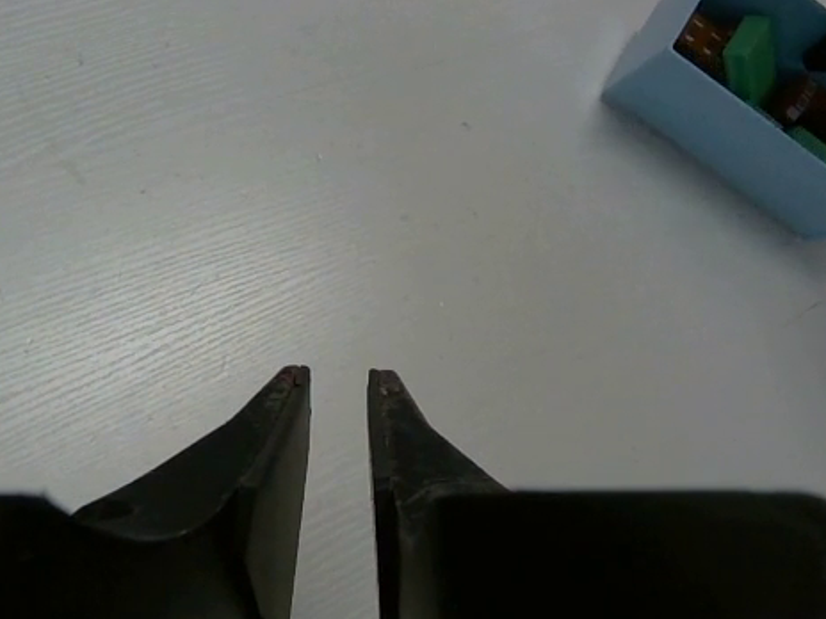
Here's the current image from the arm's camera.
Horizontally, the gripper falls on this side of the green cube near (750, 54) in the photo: left
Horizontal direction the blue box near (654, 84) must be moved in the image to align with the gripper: left.
